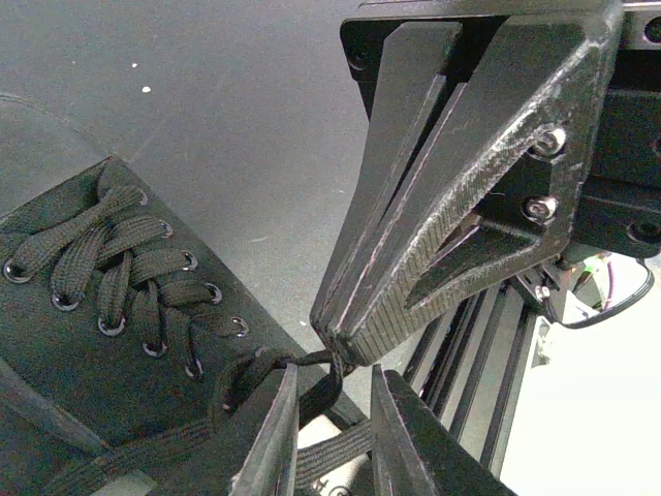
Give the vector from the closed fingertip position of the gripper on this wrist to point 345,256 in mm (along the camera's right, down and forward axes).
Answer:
(2, -32, -9)

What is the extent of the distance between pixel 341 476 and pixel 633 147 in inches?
6.47

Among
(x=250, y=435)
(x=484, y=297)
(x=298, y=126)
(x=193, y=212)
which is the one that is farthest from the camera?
(x=484, y=297)

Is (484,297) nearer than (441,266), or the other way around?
(441,266)

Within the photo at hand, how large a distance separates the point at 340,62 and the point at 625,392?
1.373ft

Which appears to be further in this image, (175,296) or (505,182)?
(175,296)

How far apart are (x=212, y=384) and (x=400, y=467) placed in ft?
0.293

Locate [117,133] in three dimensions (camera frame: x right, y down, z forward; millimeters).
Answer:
(-113, -62, 212)

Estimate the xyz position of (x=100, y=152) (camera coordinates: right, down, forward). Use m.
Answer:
(-0.090, -0.039, 0.158)

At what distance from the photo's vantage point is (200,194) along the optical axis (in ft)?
0.738

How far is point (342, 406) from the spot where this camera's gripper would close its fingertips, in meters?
0.060

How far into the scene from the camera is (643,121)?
9.3 cm

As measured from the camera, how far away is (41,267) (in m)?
0.129

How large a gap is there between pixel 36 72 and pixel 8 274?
0.128m

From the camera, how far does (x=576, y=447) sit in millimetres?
316

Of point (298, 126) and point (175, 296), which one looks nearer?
point (175, 296)

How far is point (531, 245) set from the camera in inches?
4.25

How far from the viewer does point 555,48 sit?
0.252ft

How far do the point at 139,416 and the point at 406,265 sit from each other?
0.110 meters

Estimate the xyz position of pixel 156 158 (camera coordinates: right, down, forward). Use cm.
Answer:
(-9.5, -5.0, 21.9)

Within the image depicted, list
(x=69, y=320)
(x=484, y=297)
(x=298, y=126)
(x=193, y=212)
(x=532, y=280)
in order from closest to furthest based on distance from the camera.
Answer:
(x=69, y=320)
(x=193, y=212)
(x=298, y=126)
(x=484, y=297)
(x=532, y=280)

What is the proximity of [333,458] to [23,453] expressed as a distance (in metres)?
0.109

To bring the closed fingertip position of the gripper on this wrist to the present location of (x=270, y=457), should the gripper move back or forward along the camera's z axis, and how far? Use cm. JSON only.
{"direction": "back", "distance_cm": 3.0}

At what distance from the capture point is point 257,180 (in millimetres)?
252

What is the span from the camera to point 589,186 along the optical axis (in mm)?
109

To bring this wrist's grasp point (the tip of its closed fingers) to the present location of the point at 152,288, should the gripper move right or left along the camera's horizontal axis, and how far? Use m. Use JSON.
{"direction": "left", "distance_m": 0.061}

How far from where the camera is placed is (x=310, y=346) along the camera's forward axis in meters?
0.224
